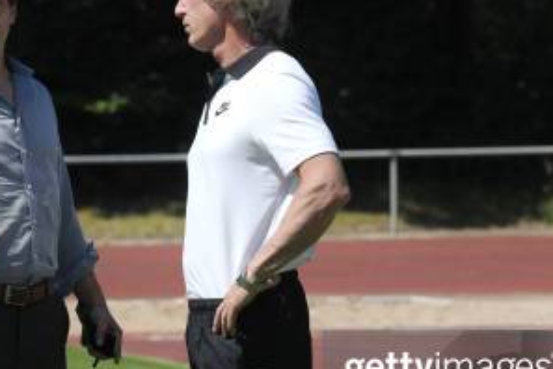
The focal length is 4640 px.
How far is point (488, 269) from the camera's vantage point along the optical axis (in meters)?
54.9

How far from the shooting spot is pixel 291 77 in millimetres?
12539

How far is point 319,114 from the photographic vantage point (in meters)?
12.6

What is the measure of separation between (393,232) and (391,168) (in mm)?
943

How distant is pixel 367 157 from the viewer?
6672 cm

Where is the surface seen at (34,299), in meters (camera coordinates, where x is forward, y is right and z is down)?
(13.00, -0.68, 0.32)

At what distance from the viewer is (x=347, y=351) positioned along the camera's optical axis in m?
36.2

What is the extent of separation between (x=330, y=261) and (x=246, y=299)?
4468cm

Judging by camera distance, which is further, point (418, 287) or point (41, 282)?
point (418, 287)

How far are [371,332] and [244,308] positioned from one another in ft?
88.3

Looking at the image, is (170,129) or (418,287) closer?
(418,287)

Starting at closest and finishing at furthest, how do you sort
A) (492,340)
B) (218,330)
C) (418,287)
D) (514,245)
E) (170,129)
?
(218,330) < (492,340) < (418,287) < (514,245) < (170,129)

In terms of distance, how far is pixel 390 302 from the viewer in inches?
1726

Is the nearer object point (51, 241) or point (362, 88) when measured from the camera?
point (51, 241)

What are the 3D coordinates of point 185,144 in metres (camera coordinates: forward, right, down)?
(72.82, -1.43, -0.63)

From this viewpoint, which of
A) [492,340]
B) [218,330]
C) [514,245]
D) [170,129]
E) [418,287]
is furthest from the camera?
[170,129]

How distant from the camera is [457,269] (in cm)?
5487

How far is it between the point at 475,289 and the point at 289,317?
121 feet

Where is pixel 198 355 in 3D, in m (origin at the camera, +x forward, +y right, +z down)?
(12.82, -0.22, 0.47)

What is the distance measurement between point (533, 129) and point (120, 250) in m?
18.5

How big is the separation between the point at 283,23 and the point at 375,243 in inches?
1973

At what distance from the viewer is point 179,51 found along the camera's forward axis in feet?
244

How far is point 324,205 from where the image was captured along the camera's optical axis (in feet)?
40.2
